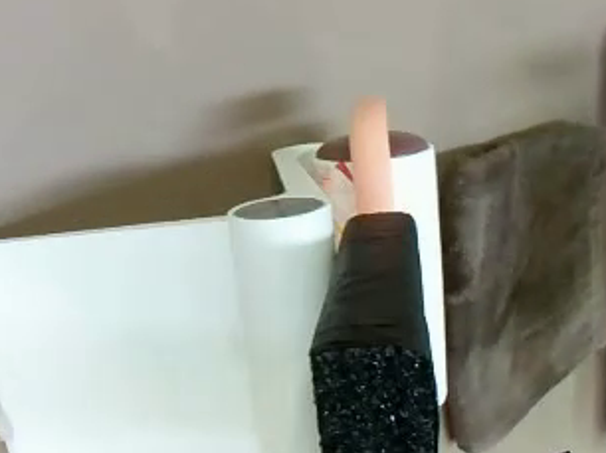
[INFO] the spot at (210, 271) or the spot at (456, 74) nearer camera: The spot at (210, 271)
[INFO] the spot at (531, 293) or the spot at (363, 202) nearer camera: The spot at (363, 202)
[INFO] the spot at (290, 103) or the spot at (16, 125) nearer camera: The spot at (16, 125)
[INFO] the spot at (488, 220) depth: 352 millimetres
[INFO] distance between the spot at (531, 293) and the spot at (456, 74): 139 millimetres
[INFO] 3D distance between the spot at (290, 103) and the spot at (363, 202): 73 millimetres
